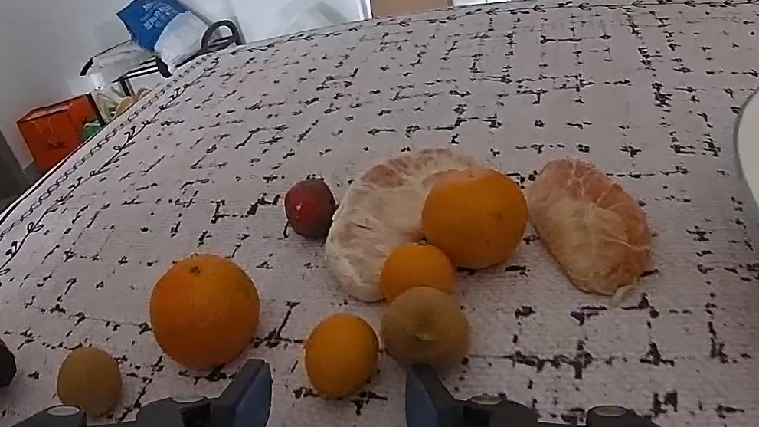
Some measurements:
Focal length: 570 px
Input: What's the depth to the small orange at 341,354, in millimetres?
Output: It's roughly 172mm from the lens.
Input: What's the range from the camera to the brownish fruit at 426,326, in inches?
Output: 6.5in.
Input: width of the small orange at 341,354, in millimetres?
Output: Maybe 23mm.
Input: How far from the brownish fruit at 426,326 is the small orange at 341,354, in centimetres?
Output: approx 2.7cm
